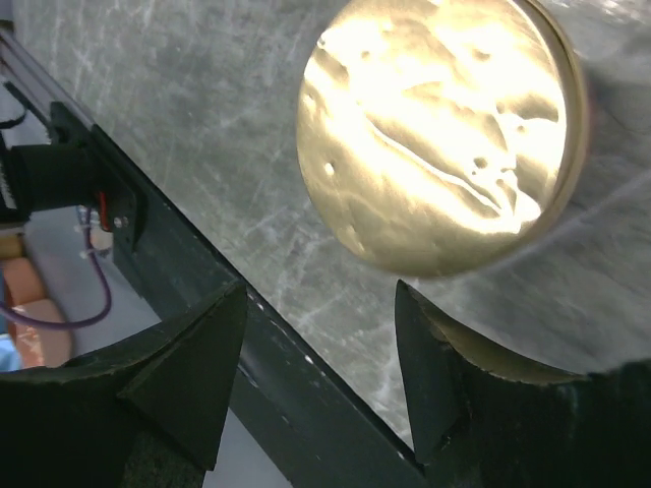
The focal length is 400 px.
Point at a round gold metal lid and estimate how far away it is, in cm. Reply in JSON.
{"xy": [441, 122], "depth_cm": 10.2}
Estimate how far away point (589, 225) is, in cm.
14.4
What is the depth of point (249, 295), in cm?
29.1
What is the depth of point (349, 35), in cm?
11.4
